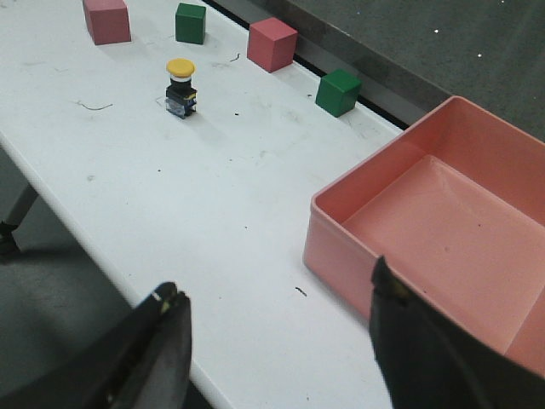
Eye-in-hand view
| the surface at (x=92, y=362) observed depth (cm) | 8 |
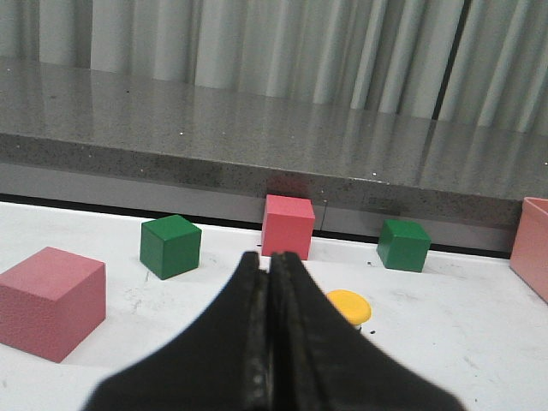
| the surface at (x=445, y=70) observed depth (cm) | 114 |
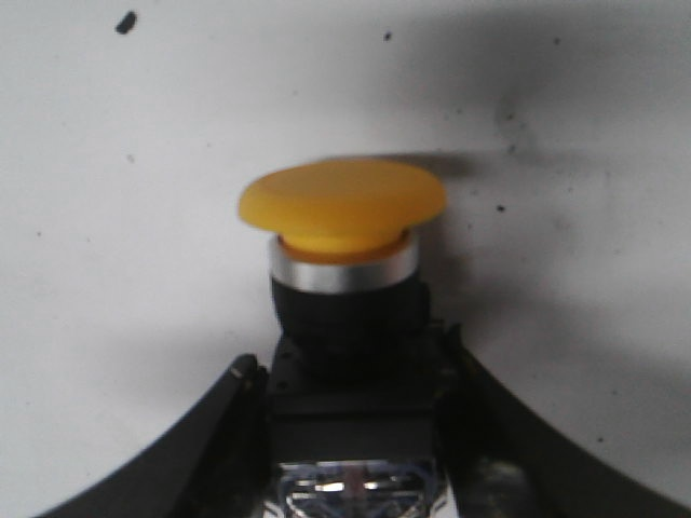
| the surface at (x=84, y=486) observed depth (cm) | 16 |
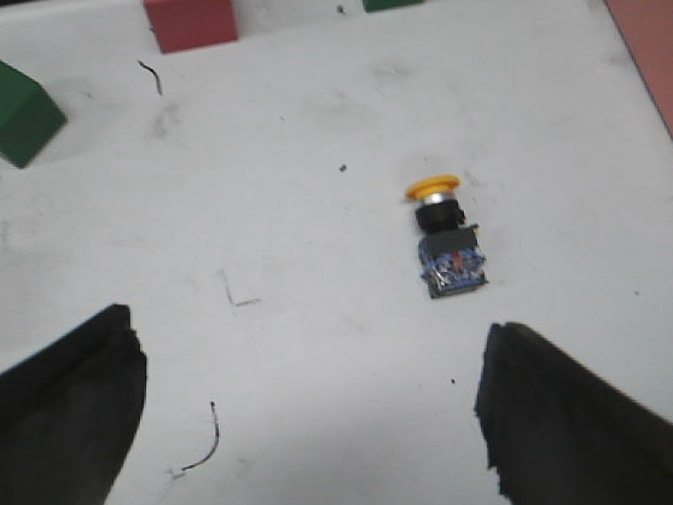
| the surface at (x=452, y=80) observed depth (cm) | 45 |
